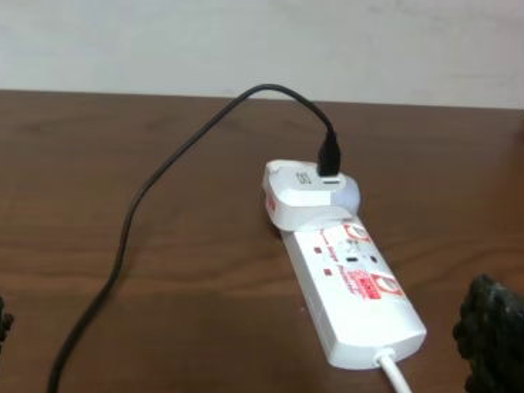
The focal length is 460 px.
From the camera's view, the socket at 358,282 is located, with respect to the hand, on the right.
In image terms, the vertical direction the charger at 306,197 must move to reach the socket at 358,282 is down.
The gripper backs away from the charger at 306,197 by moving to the left.
